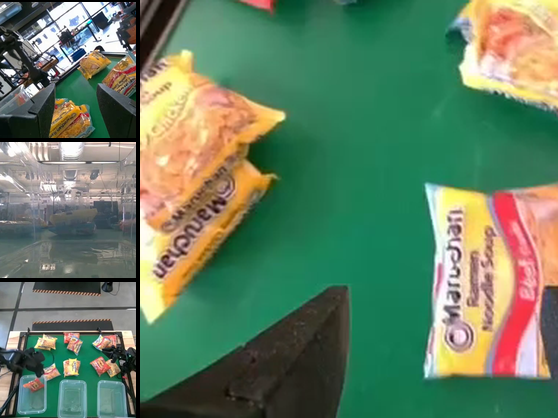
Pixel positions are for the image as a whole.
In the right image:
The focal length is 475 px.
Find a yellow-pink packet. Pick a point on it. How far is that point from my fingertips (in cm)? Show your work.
Where the fingertips would meet: pixel (446, 307), depth ≈ 11.0 cm
Yellow-pink packet: pixel (514, 278), depth ≈ 31.4 cm
Ahead = object depth − fingertip depth = 31.4 − 11.0 = 20.4 cm
Right of the fingertips ≈ 6.4 cm
Down from the fingertips ≈ 1.7 cm
Total distance = √(ahead² + right² + down²) = √(20.4² + 6.4² + 1.7²) = 21.4 cm
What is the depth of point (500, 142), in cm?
36.4
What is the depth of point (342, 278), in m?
0.38
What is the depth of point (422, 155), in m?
0.38
